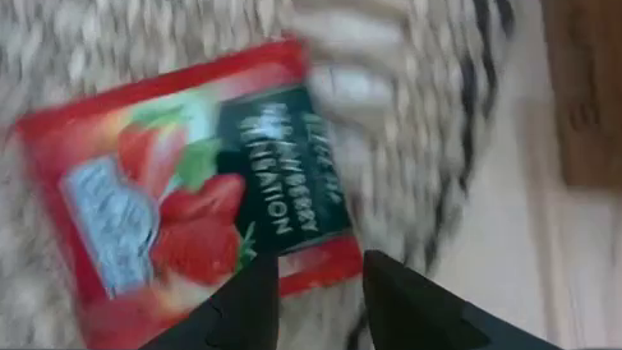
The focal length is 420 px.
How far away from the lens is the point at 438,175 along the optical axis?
125mm

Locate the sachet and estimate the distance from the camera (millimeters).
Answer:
[179, 228], 109 millimeters

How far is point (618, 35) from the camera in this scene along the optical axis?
0.340ft

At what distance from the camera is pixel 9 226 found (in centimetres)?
10.7

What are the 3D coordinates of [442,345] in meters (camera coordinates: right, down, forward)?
(0.020, 0.026, 0.065)

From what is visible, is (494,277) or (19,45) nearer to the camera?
(19,45)

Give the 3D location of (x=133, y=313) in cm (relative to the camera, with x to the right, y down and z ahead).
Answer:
(-4.8, 3.8, 10.8)

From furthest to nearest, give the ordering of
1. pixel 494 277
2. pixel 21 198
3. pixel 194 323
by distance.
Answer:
1. pixel 494 277
2. pixel 21 198
3. pixel 194 323

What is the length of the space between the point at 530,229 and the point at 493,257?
1.5cm

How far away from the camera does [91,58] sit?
4.34 inches

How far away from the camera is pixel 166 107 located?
110 mm

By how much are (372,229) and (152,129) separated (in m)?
0.067

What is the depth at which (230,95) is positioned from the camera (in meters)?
0.112

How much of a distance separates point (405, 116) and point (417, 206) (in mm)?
26

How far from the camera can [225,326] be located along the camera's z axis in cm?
6.4

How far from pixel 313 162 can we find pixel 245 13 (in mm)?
46

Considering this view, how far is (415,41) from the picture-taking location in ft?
0.401
